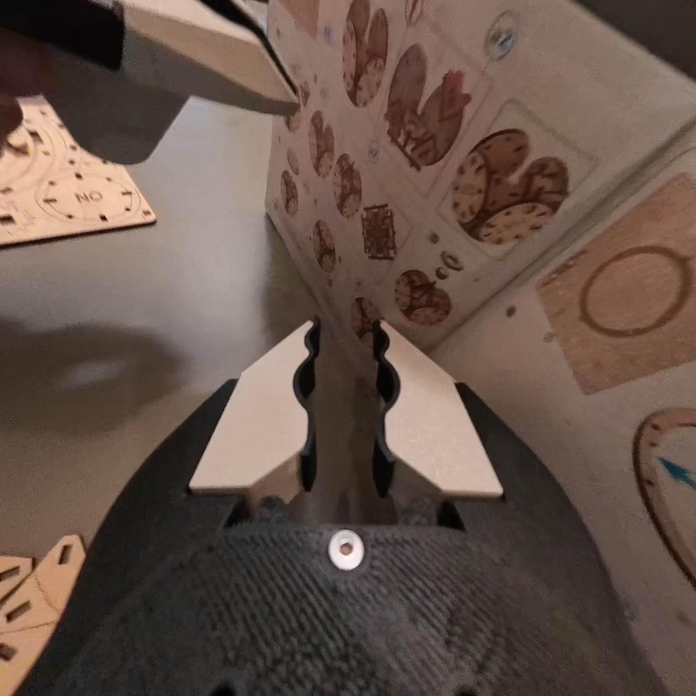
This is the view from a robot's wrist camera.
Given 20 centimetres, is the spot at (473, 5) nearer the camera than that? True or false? True.
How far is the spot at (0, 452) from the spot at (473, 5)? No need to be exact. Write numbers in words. Twenty-three centimetres.
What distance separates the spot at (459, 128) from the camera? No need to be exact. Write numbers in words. Nine centimetres.
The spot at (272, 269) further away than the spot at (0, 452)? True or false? True.
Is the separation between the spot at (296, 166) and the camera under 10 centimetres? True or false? False.
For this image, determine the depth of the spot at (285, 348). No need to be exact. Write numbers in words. Eleven centimetres.
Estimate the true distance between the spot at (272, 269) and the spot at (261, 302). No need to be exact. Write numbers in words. Three centimetres.
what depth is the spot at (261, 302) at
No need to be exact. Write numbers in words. Twenty centimetres.
